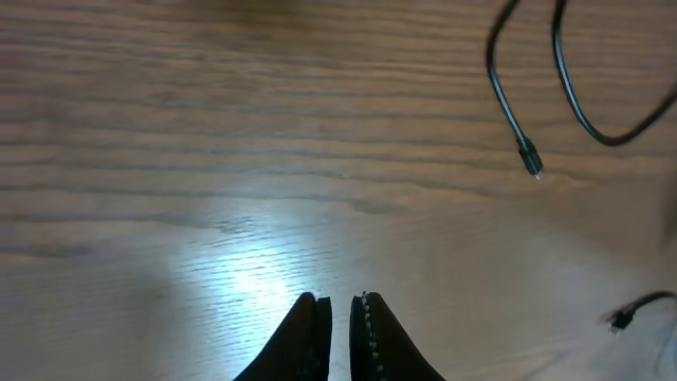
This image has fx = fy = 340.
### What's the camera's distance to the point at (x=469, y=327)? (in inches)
Looks like 11.4 in.

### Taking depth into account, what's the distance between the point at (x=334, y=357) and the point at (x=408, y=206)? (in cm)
~12.6 cm

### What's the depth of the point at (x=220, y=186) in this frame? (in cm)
Somewhere near 19.0 cm.

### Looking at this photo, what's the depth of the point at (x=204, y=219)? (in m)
The camera is 0.193 m from the point at (x=204, y=219).

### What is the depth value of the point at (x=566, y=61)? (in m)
Somewhere near 0.230 m.

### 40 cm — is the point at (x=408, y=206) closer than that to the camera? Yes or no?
yes

